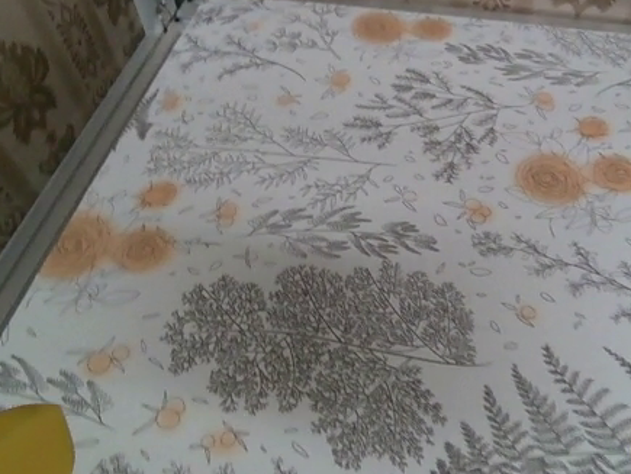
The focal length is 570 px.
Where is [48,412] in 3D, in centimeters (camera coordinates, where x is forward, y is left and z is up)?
(9.2, 4.2, -2.8)

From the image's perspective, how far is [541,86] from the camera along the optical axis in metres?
0.380

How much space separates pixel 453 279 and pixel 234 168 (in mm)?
151

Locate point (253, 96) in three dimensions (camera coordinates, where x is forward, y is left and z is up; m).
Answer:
(0.391, 0.043, 0.098)

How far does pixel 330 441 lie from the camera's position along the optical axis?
257mm

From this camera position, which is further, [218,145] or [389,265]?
[218,145]

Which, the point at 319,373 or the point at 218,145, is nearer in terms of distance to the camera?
the point at 319,373

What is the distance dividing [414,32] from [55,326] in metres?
0.315

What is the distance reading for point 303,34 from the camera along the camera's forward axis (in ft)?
1.405

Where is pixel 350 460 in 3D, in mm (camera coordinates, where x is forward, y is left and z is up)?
(252, -16, -99)

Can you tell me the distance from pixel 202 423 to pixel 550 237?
0.208 m

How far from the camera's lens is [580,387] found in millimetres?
262

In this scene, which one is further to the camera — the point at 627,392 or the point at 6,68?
the point at 6,68

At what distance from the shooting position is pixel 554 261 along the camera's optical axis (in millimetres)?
301

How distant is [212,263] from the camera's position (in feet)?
1.038

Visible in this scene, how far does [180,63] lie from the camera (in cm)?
41.7

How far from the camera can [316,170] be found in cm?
35.0

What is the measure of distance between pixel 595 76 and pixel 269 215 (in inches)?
9.83

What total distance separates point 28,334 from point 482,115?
298mm

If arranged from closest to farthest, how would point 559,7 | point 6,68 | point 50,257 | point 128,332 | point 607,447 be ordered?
point 607,447, point 128,332, point 50,257, point 6,68, point 559,7

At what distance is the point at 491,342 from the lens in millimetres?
278

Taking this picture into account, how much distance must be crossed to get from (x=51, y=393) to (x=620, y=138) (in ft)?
1.171

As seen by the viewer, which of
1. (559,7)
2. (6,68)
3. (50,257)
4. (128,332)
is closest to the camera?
(128,332)
